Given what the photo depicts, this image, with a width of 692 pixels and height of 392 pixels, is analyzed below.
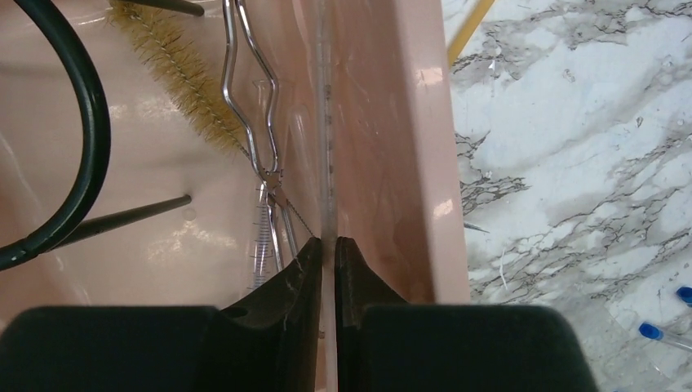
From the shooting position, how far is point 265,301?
8.0cm

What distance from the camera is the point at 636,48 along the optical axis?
25.4 centimetres

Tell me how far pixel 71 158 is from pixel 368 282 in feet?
0.641

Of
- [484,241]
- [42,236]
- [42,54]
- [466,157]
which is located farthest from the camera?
[484,241]

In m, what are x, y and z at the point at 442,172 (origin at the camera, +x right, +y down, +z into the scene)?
(0.023, -0.007, 0.088)

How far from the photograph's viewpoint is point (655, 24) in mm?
251

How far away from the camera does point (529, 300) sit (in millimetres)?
303

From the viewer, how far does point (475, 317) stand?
34mm

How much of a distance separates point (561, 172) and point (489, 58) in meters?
0.108

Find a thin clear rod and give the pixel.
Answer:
(326, 122)

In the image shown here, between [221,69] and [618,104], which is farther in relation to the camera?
[618,104]

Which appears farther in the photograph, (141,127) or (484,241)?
(484,241)

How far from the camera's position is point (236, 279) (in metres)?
0.236

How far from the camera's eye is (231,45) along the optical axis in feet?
0.624

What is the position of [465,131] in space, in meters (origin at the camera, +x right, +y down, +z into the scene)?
(0.080, -0.047, 0.244)

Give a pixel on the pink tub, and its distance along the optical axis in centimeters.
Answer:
[392, 163], 10.8 centimeters

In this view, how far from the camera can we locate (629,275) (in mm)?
320

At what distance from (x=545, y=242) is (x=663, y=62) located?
6.21 inches

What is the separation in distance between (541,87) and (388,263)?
0.192m
